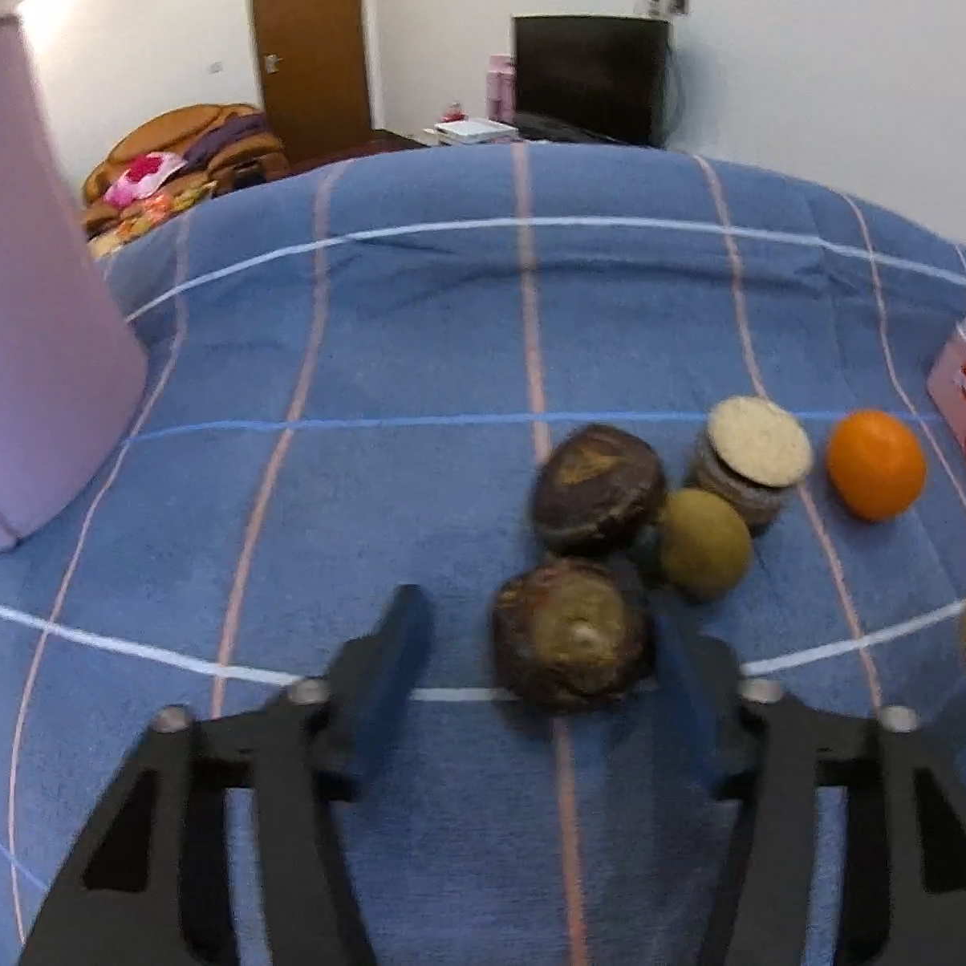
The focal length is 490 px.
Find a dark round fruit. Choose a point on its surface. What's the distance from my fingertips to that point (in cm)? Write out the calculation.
Where the fingertips would meet: pixel (533, 600), depth ≈ 13.1 cm
Dark round fruit: pixel (569, 638), depth ≈ 10.2 cm
Ahead = object depth - fingertip depth = 10.2 - 13.1 = -2.9 cm
Right of the fingertips ≈ 0.8 cm
Down from the fingertips ≈ 0.1 cm
Straight-line distance = sqrt(ahead^2 + right^2 + down^2) = sqrt((-2.9)^2 + 0.8^2 + 0.1^2) = 3.0 cm
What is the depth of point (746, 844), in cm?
4.5
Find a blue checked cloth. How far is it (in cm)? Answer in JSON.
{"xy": [372, 341], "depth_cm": 18.4}
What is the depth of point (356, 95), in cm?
288.7
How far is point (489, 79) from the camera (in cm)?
163.6
